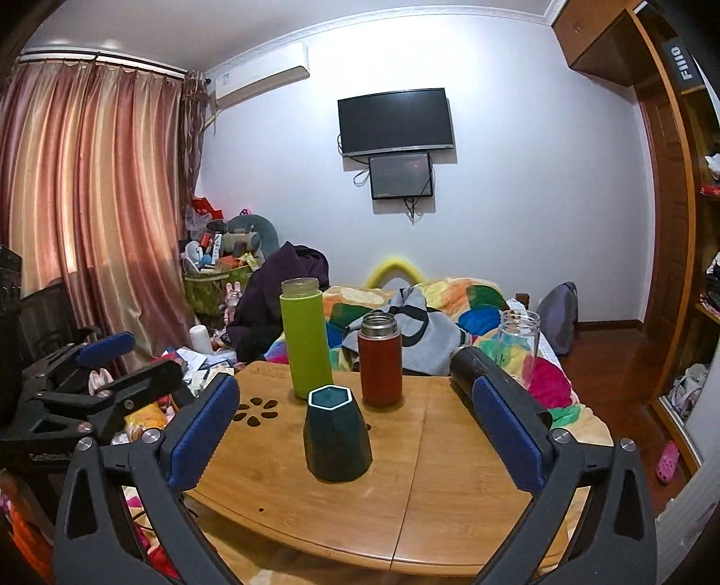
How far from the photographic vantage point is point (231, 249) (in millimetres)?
1920

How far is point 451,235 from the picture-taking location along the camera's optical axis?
1743mm

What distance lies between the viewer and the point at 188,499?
0.211 metres

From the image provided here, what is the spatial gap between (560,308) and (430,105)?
1548 mm

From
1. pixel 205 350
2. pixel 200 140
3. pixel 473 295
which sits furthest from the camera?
pixel 200 140

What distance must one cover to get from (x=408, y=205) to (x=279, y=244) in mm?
1014

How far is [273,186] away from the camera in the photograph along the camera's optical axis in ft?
6.446

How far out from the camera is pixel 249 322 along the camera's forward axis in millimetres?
1159

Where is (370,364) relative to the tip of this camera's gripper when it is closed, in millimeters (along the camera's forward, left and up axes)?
(242, -21, -52)

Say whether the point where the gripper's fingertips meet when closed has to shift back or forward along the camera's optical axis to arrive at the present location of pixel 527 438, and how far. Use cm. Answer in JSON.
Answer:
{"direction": "back", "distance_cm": 6.1}

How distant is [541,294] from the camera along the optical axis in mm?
1659

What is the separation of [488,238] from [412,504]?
5.868ft

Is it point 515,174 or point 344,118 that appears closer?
point 515,174

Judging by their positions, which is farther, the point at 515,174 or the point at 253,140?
the point at 253,140

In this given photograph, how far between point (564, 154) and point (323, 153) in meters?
1.737

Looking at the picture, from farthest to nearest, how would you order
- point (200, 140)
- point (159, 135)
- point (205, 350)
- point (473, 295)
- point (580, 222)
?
point (200, 140) > point (159, 135) > point (580, 222) > point (205, 350) > point (473, 295)

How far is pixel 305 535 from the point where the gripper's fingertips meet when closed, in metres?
0.187

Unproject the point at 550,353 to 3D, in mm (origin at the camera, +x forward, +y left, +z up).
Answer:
(743, -652, -180)

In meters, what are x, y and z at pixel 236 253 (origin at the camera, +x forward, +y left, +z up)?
(1.889, 0.860, 0.336)

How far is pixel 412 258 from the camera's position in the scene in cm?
187.0

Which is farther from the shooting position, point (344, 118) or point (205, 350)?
point (344, 118)

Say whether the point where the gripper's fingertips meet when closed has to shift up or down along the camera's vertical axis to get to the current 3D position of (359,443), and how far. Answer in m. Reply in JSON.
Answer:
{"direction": "down", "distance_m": 0.109}

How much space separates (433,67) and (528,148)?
33.88 inches

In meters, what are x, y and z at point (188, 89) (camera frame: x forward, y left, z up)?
(1.589, 1.457, 1.847)

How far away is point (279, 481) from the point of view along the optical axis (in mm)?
247

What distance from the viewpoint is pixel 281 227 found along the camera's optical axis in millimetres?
2053

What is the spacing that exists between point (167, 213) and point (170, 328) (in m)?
0.900
